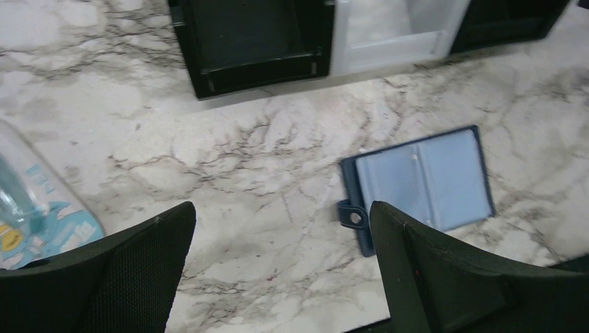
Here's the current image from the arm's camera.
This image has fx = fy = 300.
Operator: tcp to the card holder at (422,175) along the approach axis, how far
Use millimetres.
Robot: 113 millimetres
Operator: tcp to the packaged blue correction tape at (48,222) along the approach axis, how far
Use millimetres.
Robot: 51 millimetres
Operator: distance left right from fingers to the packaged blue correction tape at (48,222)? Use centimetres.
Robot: left: 20.7 centimetres
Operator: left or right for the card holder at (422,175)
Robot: right
